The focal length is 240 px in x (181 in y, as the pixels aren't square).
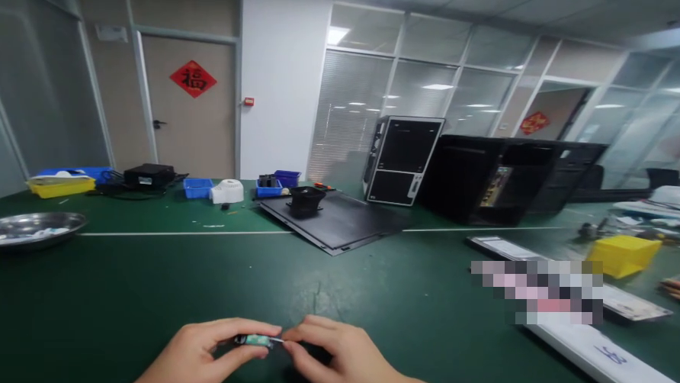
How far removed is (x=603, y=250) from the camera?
0.637m

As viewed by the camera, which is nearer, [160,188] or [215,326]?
[215,326]

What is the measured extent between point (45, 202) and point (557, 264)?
51.41 inches

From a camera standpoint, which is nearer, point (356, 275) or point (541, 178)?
point (356, 275)

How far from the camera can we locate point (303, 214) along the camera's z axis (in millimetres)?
720

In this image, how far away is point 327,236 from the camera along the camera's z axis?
0.602 metres

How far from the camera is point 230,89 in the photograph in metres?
2.473

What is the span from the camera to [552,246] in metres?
0.826

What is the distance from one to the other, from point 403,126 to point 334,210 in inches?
17.14

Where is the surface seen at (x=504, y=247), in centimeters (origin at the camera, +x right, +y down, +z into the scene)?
(39.6, 18.4, 67.2)

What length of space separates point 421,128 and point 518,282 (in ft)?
1.993

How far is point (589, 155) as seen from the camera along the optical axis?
0.999 metres

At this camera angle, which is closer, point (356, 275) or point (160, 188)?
point (356, 275)

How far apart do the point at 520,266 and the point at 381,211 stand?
429mm

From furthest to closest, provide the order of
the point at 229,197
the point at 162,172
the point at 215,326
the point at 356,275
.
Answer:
the point at 162,172
the point at 229,197
the point at 356,275
the point at 215,326

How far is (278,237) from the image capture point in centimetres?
57.0

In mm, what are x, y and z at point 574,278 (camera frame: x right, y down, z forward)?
(409, 207, 508)

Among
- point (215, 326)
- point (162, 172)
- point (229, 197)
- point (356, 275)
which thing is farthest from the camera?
point (162, 172)

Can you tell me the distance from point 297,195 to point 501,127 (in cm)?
395.7

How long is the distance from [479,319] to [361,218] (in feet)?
1.461

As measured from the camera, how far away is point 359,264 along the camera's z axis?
1.667ft

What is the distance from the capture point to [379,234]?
2.234ft

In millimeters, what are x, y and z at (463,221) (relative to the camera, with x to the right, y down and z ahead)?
(389, 131, 865)
